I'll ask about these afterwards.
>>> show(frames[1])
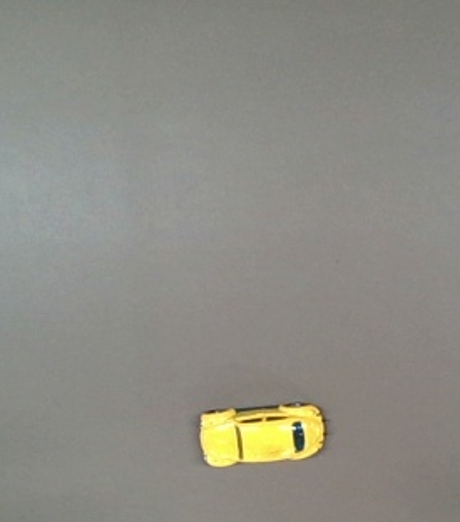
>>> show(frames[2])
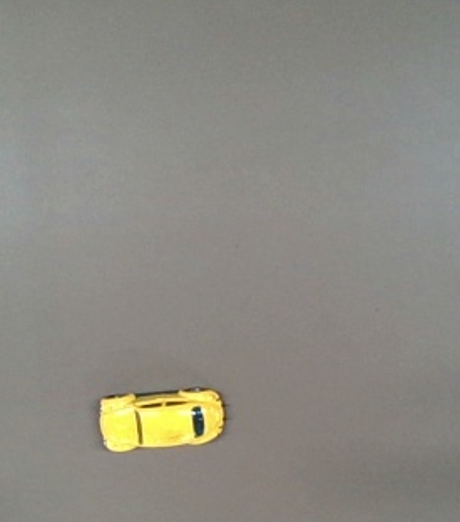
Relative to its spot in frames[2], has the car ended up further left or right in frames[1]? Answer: right
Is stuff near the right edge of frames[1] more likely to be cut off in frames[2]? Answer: no
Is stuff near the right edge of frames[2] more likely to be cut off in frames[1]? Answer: yes
